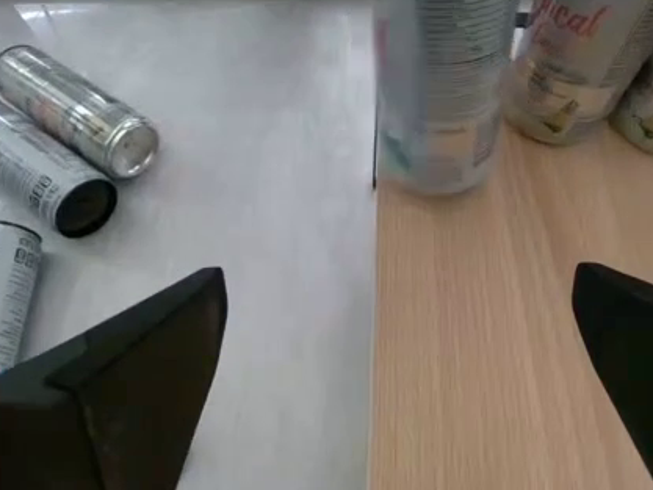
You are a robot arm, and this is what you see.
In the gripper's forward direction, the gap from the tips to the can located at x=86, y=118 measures 314 mm.
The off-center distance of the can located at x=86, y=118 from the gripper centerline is 226 mm to the left.
